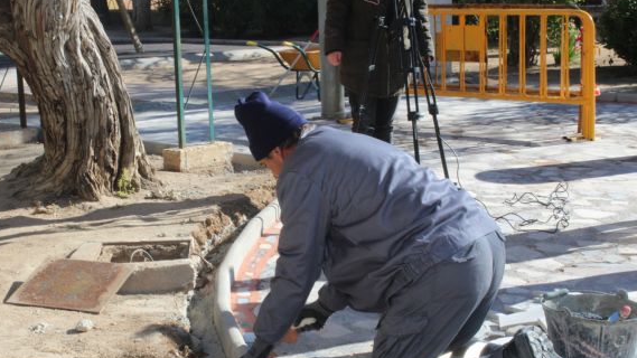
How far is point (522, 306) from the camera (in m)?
5.77
